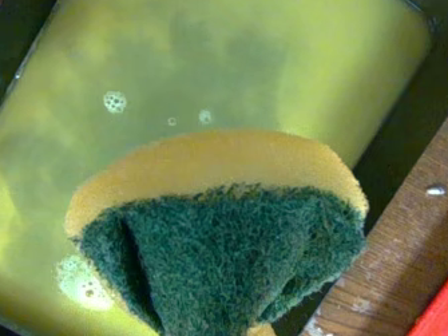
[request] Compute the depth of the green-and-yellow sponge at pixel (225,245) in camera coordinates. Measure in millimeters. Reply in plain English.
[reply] From the viewpoint of this photo, the green-and-yellow sponge at pixel (225,245) is 71 mm away.
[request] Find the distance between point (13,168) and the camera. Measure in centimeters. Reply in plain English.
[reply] In camera coordinates, point (13,168) has a depth of 21.8 cm.
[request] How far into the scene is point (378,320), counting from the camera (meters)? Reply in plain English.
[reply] Relative to the camera, point (378,320) sits at a depth of 0.258 m.
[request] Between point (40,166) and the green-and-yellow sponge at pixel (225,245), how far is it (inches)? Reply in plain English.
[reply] As the crow flies, the green-and-yellow sponge at pixel (225,245) to point (40,166) is 6.9 in.
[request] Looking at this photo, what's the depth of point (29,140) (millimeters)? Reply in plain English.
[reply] Relative to the camera, point (29,140) sits at a depth of 217 mm.
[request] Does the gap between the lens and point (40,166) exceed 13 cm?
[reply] yes
